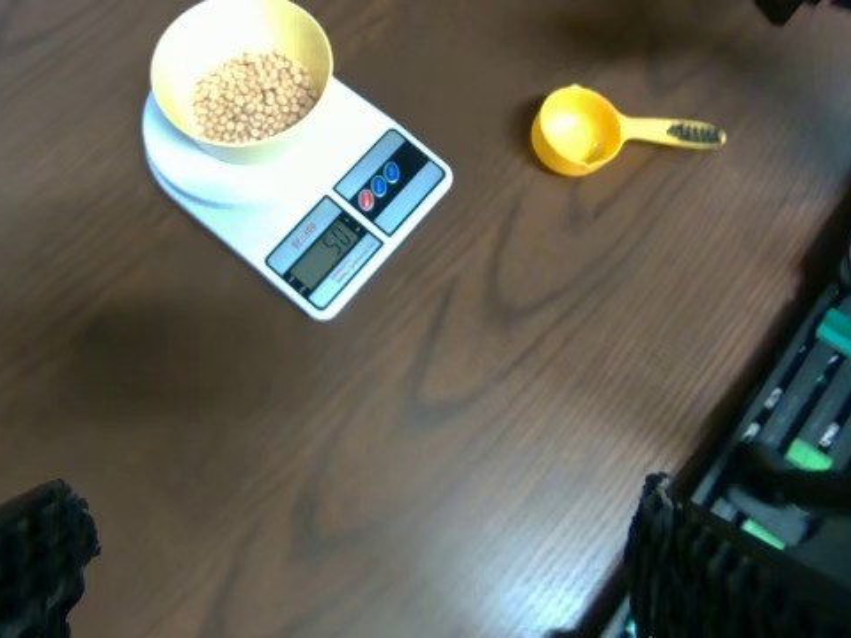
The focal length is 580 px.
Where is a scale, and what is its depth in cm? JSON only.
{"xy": [316, 211], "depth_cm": 41.3}
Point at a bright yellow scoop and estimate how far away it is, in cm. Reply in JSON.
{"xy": [580, 130], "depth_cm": 43.6}
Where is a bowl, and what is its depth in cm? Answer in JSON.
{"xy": [238, 34], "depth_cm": 40.6}
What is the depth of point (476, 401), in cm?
39.7
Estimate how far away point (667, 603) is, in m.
0.087
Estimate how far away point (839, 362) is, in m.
0.383
